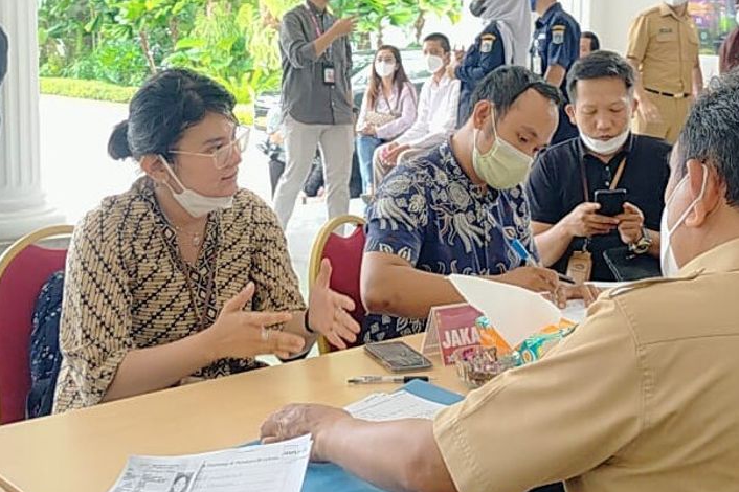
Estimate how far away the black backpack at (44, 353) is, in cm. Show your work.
Opposite edges: (49, 277), (42, 416)
Actual size parallel to the image plane ≈ 27.4 cm
Size in pixels = √((49 - 42)² + (416 - 277)²) = 139 px
Focal length ≈ 1070 px
Depth = focal length × actual size / size in pixels = 1070 × 27.4 / 139 = 210.9 cm
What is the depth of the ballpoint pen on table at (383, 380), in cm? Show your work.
Opposite edges: (346, 380), (430, 379)
Actual size parallel to the image plane ≈ 14.9 cm
Size in pixels = √((430 - 346)² + (380 - 379)²) = 84 px
Depth = focal length × actual size / size in pixels = 1070 × 14.9 / 84 = 189.8 cm
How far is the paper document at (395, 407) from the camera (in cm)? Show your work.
Opposite edges: (347, 412), (443, 405)
Actual size parallel to the image plane ≈ 15.7 cm
Size in pixels = √((443 - 347)² + (412 - 405)²) = 96 px
Depth = focal length × actual size / size in pixels = 1070 × 15.7 / 96 = 175.0 cm
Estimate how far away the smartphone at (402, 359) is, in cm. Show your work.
Opposite edges: (363, 346), (432, 365)
Actual size parallel to the image plane ≈ 13.6 cm
Size in pixels = √((432 - 363)² + (365 - 346)²) = 72 px
Depth = focal length × actual size / size in pixels = 1070 × 13.6 / 72 = 202.1 cm
